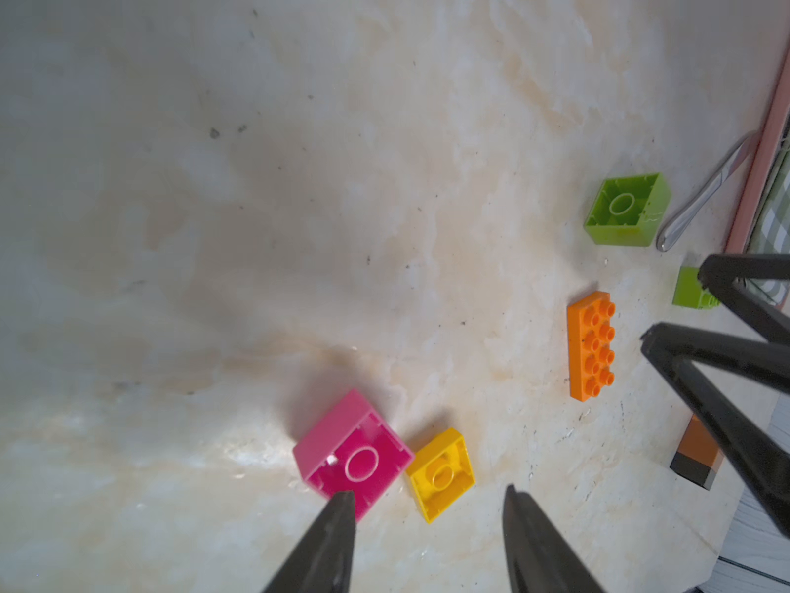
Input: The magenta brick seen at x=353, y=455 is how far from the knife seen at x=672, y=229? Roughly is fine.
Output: Somewhere around 28 cm.
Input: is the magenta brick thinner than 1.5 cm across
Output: No.
